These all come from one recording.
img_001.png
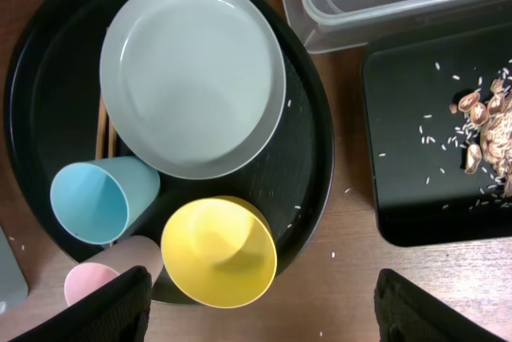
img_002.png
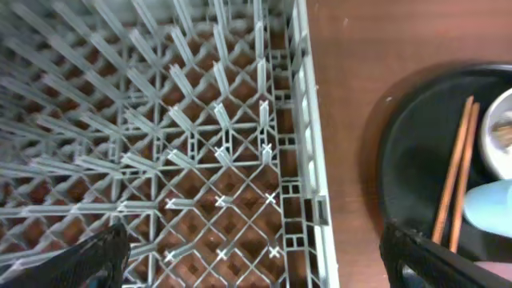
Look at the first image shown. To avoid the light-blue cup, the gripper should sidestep right.
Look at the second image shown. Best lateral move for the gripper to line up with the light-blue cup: right.
